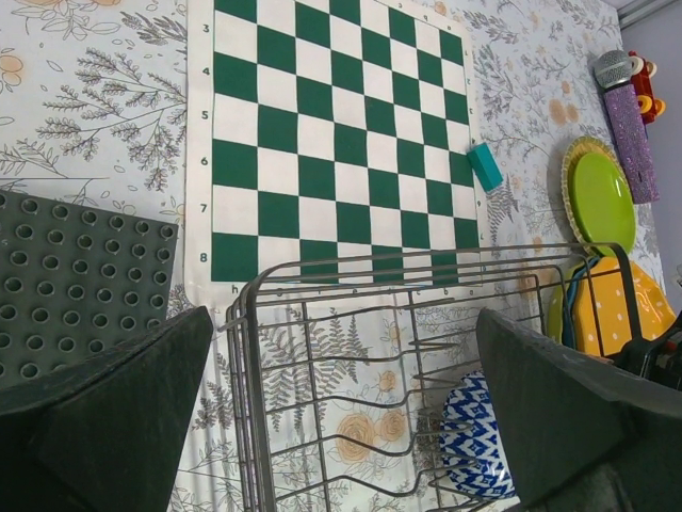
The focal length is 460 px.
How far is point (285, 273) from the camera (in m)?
0.371
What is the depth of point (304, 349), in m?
0.372
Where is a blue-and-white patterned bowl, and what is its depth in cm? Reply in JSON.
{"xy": [484, 479], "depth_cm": 37.9}
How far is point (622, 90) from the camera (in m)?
0.686
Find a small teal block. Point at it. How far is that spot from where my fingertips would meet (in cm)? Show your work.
Where the fingertips would meet: pixel (339, 318), depth ~ 14.9 cm
Small teal block: pixel (481, 157), depth ~ 50.9 cm
Ahead = object depth - fingertip depth = 50.9 - 14.9 = 36.0 cm
Right of the fingertips ~ 15.2 cm
Down from the fingertips ~ -13.4 cm
Total distance = sqrt(ahead**2 + right**2 + down**2) = sqrt(36.0**2 + 15.2**2 + (-13.4)**2) = 41.3 cm
